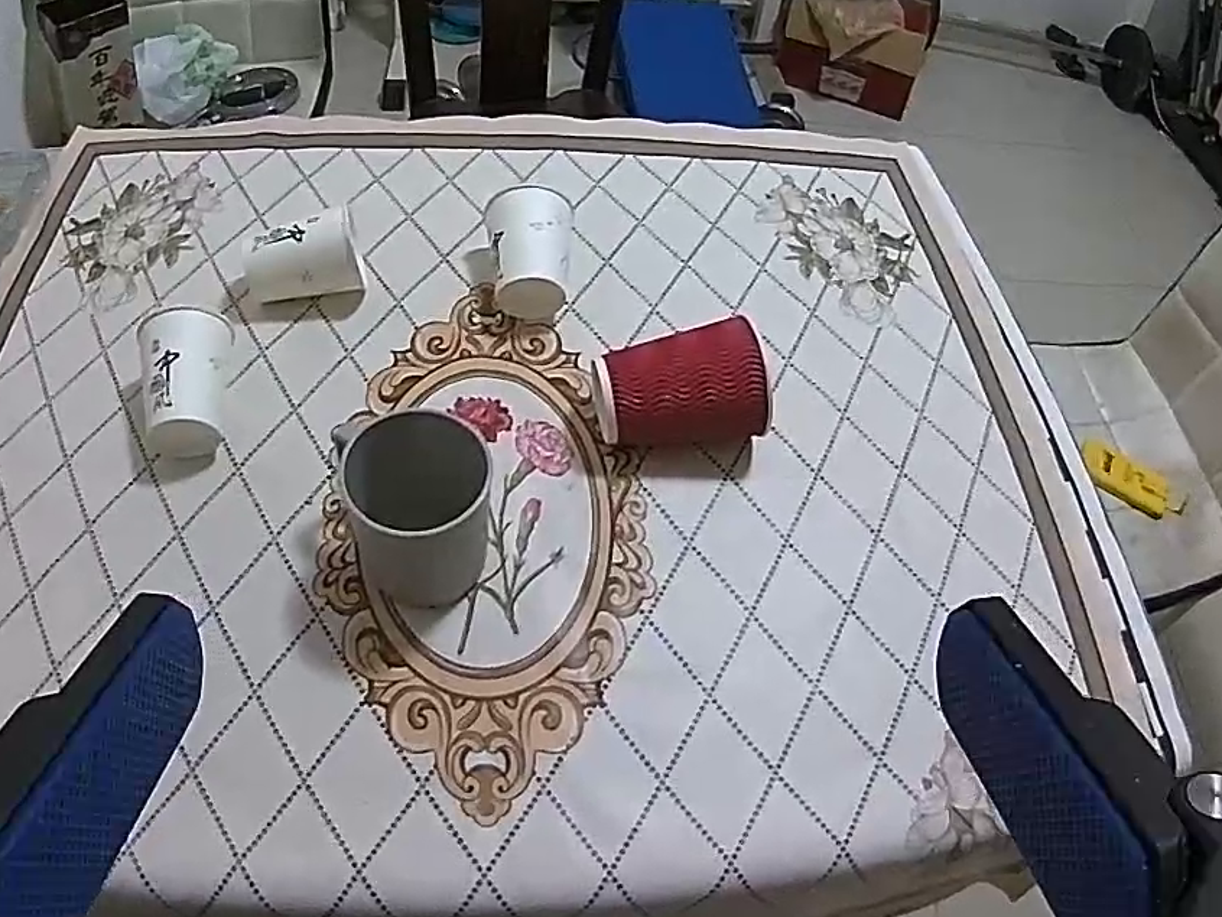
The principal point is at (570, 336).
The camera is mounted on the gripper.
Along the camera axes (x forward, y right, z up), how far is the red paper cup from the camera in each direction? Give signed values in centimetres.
(58.1, 8.7, -2.6)

